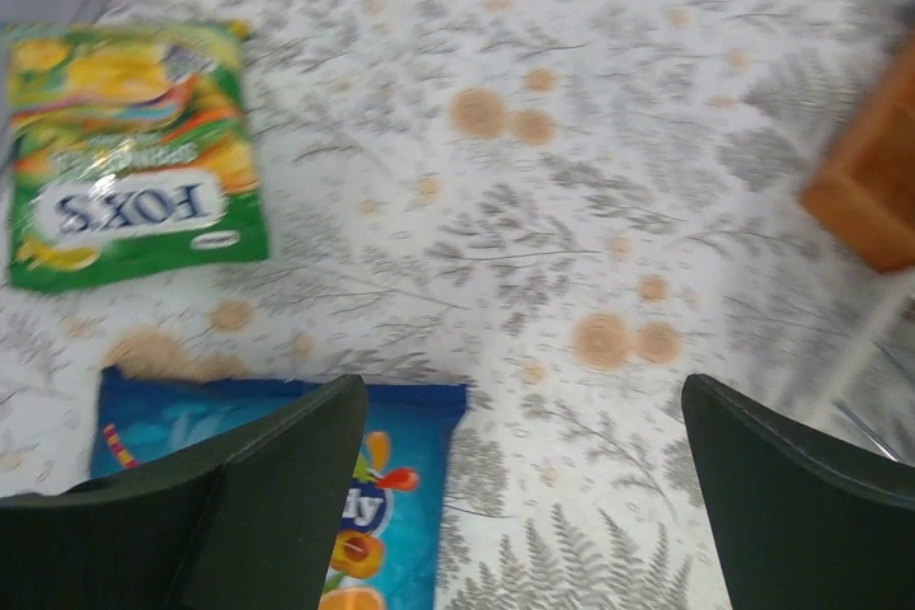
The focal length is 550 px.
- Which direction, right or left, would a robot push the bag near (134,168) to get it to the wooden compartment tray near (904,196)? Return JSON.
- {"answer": "right"}
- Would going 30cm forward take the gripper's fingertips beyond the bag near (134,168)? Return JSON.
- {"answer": true}
